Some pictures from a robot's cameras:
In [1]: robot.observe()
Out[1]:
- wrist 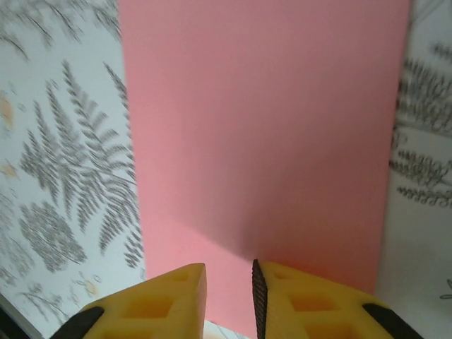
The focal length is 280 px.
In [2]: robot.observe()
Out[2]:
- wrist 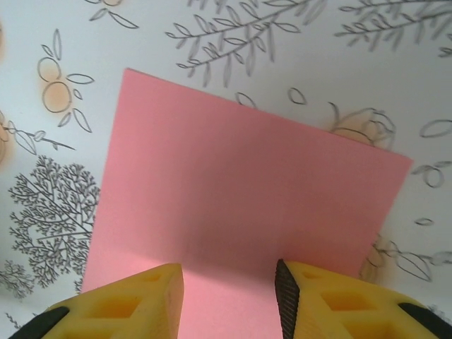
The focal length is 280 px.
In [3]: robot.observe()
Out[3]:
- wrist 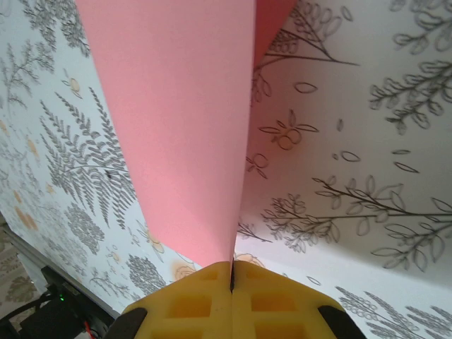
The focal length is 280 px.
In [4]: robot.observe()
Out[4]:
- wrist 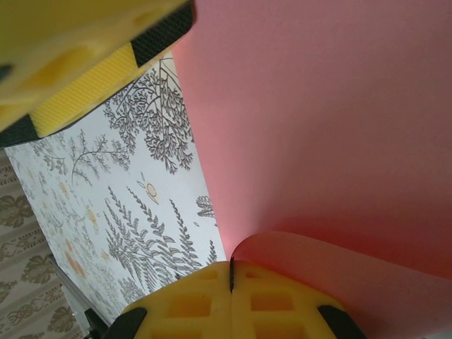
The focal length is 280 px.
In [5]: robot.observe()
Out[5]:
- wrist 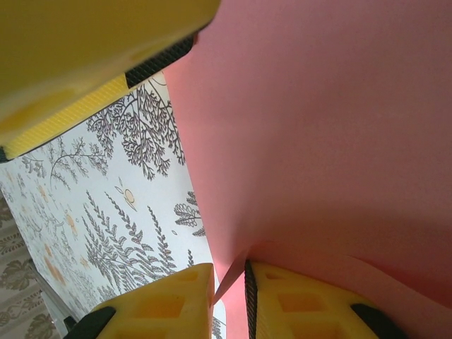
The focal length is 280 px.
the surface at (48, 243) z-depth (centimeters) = 33.2
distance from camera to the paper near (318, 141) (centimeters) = 6.2
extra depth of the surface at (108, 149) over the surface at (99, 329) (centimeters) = 7.9
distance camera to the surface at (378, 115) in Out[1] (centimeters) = 7.2
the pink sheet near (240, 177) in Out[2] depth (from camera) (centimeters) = 9.2
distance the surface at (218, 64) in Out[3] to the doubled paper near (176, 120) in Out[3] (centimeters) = 3.1
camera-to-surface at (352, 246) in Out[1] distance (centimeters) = 8.4
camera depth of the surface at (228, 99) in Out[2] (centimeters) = 8.8
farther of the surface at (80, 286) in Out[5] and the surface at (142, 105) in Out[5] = surface at (80, 286) in Out[5]
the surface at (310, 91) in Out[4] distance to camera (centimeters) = 6.6
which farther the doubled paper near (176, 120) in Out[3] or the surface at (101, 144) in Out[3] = surface at (101, 144) in Out[3]
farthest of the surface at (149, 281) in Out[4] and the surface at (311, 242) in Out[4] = surface at (149, 281) in Out[4]
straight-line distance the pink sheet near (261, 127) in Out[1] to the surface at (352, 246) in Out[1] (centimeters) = 4.6
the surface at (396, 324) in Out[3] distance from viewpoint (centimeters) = 9.4
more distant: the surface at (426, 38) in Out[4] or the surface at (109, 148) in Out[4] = surface at (109, 148) in Out[4]
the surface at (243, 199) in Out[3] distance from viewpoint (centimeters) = 11.2
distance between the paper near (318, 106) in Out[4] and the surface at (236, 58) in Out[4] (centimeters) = 2.7
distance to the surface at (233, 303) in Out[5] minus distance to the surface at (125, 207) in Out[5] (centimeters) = -3.8
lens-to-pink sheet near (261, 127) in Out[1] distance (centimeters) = 8.9
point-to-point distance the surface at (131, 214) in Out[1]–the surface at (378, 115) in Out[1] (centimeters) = 11.2
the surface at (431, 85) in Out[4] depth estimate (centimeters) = 5.0
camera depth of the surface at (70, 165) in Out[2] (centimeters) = 10.6
